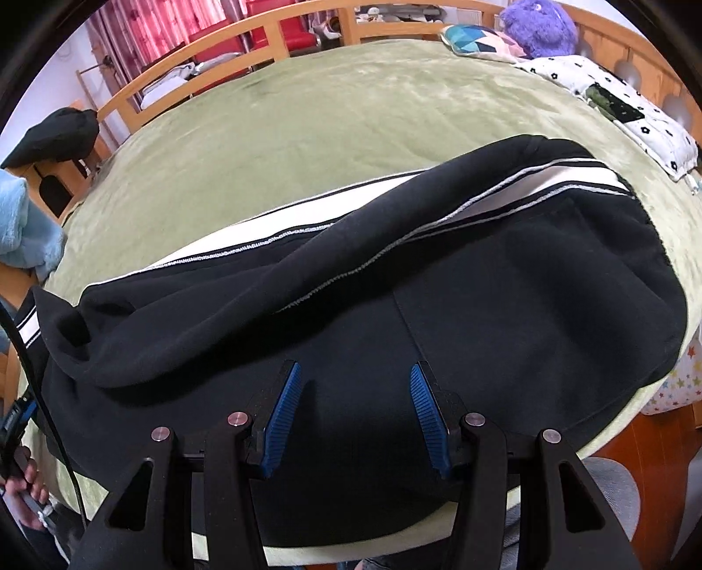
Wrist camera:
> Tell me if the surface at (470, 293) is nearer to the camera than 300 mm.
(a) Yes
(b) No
a
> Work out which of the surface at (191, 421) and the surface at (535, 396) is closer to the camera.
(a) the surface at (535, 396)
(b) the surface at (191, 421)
a
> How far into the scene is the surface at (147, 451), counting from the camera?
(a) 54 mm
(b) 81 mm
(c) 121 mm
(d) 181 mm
a
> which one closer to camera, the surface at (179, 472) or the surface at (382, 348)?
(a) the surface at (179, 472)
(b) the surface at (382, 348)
a
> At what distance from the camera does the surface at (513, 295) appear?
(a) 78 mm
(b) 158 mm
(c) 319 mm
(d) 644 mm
b
